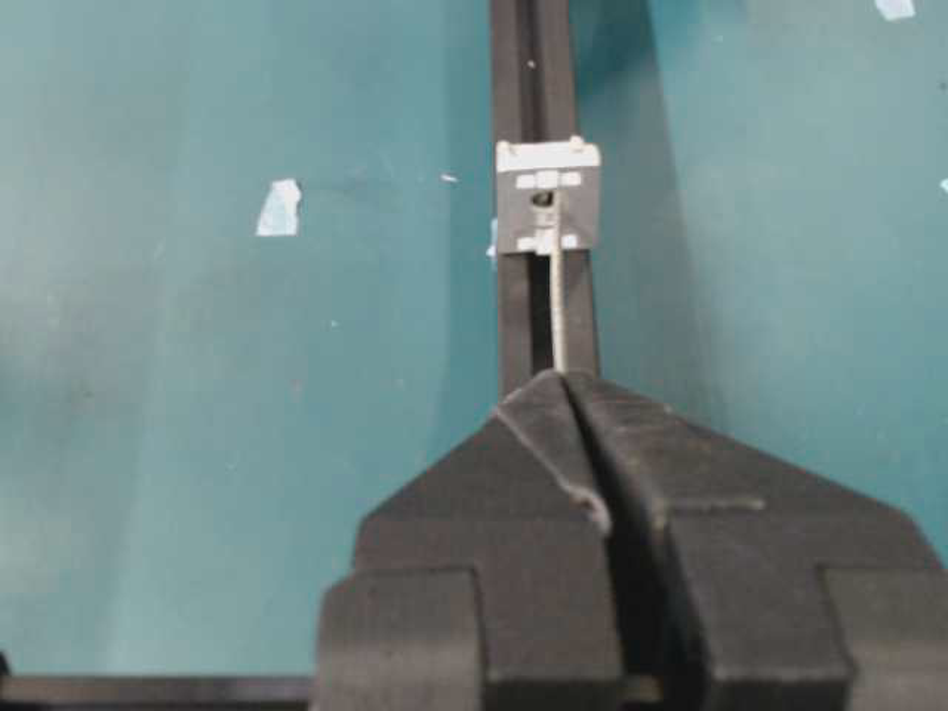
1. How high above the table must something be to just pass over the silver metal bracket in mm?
Roughly 65 mm
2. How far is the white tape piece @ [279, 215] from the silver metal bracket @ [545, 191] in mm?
Roughly 99 mm
